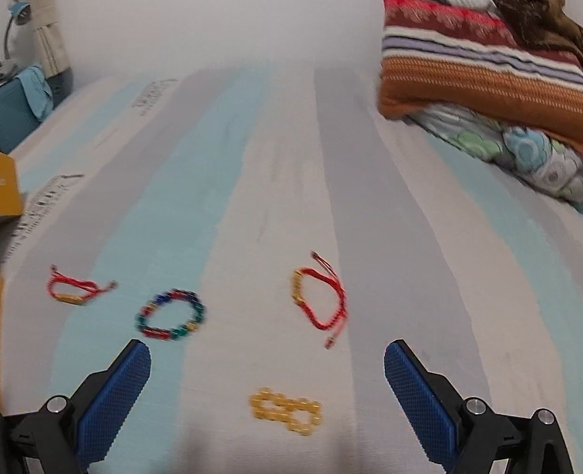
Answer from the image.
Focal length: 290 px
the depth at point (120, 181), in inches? In camera coordinates, point (120, 181) has a depth of 17.9 inches.
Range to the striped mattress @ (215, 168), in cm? Measured from the camera, the striped mattress @ (215, 168) is 48.6 centimetres away.
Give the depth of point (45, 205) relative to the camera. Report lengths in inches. The estimated depth of point (45, 205) from the camera is 16.0 inches.
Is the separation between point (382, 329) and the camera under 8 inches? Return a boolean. false
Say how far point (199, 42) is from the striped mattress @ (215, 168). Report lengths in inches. Taking depth into account, point (199, 42) and the striped mattress @ (215, 168) are 31.4 inches apart.
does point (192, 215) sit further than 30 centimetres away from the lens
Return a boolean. true
